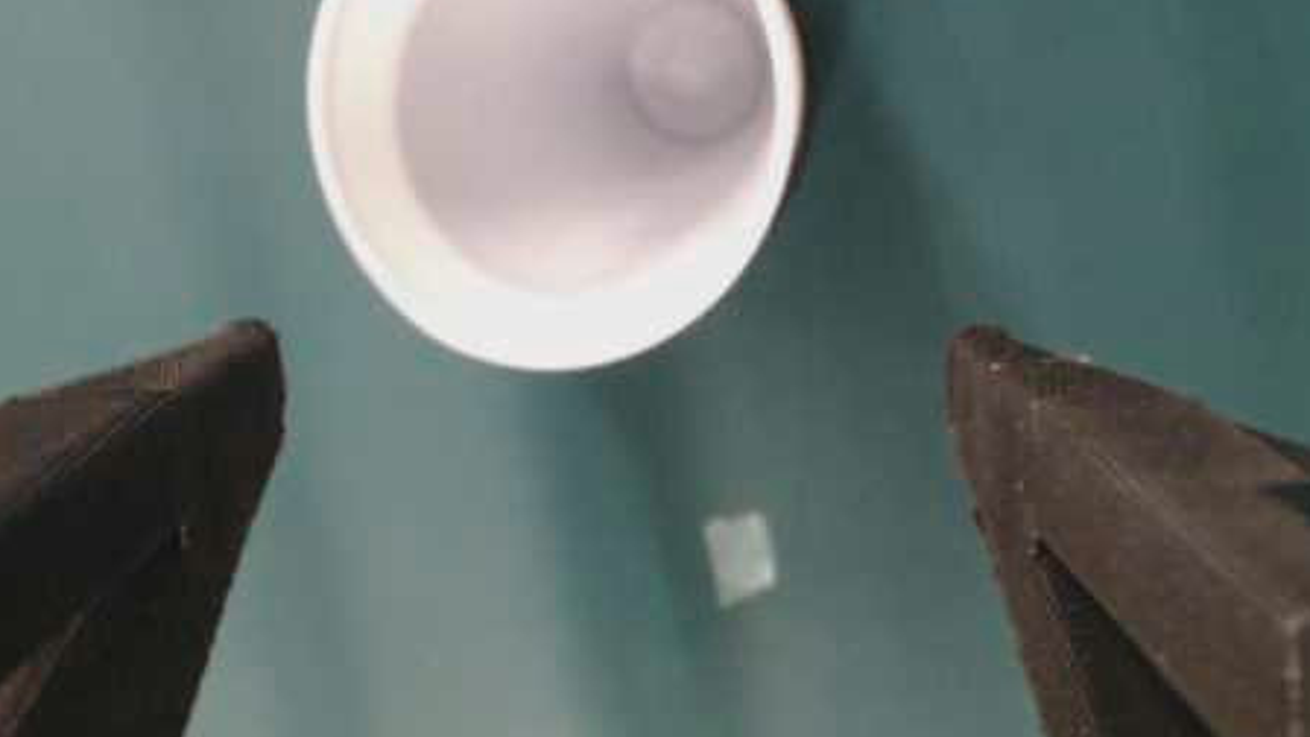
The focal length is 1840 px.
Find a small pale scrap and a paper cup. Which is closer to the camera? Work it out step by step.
Small pale scrap: at (744, 557), depth: about 37.6 cm
Paper cup: at (554, 86), depth: about 34.1 cm
Comparison: 34.1 < 37.6
Answer: paper cup
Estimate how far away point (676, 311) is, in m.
0.286
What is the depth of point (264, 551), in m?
0.382
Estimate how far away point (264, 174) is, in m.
0.374
